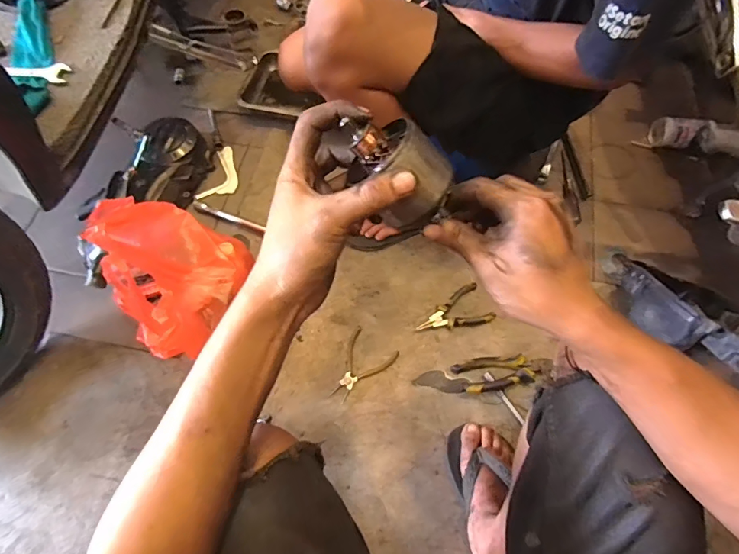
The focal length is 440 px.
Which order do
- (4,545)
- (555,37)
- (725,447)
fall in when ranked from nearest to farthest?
(725,447) < (555,37) < (4,545)

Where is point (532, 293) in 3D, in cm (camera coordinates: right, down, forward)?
(10.9, 1.1, 29.3)

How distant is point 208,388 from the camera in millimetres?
292

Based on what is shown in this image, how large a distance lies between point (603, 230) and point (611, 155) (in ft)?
0.703

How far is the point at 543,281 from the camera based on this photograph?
0.947 feet

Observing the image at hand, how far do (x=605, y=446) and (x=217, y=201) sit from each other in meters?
0.866

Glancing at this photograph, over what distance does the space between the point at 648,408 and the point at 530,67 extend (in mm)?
535

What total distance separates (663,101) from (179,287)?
1.367 m

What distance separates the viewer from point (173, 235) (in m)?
0.783

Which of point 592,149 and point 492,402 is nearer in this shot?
point 492,402

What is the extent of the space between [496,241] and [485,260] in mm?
15

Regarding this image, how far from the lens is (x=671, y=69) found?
3.959ft

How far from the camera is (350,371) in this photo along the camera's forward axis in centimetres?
81.2

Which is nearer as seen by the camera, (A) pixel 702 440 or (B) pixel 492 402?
(A) pixel 702 440

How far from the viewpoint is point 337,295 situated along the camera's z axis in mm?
867

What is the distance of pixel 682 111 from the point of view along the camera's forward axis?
1222 millimetres

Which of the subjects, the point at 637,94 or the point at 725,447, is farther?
the point at 637,94

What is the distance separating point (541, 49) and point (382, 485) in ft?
2.384

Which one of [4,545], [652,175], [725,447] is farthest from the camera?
[652,175]

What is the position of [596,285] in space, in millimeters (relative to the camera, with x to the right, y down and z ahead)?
(459, 16, 886)

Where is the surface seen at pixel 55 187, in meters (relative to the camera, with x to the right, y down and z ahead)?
(-0.521, -0.149, 0.726)

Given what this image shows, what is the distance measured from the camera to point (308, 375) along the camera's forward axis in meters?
0.802

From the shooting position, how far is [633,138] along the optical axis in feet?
3.462
